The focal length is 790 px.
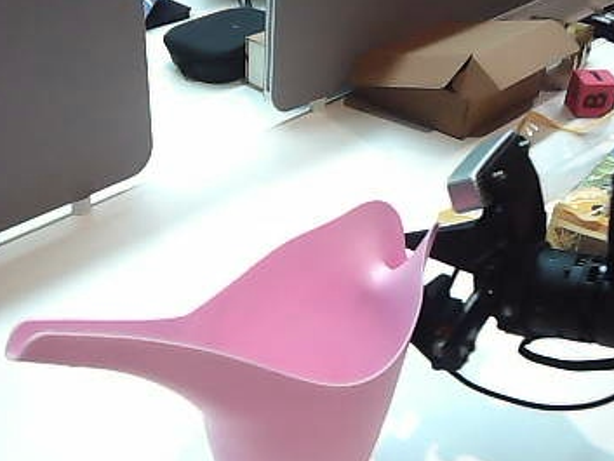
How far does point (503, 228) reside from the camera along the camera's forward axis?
1.767 ft

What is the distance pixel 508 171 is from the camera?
520 millimetres

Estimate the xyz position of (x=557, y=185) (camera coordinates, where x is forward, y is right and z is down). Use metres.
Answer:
(1.010, 0.307, -0.055)

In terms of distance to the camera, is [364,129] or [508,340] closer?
[508,340]

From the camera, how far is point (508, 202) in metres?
0.53

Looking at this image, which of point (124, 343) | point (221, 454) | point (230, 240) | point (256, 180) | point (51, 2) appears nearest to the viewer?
point (124, 343)

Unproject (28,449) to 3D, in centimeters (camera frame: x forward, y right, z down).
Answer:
(62.1, -22.6, 17.9)

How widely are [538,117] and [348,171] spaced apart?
31.3 cm

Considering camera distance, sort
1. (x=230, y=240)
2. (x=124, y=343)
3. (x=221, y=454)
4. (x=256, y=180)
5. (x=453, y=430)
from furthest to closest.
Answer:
(x=256, y=180) → (x=230, y=240) → (x=453, y=430) → (x=221, y=454) → (x=124, y=343)

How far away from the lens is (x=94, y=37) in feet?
2.65

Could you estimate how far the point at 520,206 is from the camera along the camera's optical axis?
20.93 inches

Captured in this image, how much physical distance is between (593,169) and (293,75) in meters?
0.40

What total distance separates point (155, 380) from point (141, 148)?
1.898 feet

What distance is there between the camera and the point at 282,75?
1059 mm

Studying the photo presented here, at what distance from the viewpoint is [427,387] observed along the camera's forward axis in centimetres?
70.8

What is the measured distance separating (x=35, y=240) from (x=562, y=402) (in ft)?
1.85

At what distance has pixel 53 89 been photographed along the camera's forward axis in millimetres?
796

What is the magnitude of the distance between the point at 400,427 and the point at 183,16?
0.98 metres

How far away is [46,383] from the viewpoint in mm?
682

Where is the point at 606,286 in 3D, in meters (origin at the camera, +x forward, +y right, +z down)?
(0.515, 0.188, 0.036)

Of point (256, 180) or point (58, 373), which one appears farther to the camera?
point (256, 180)

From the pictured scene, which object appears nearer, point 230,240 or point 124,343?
point 124,343

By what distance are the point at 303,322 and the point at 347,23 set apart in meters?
0.66
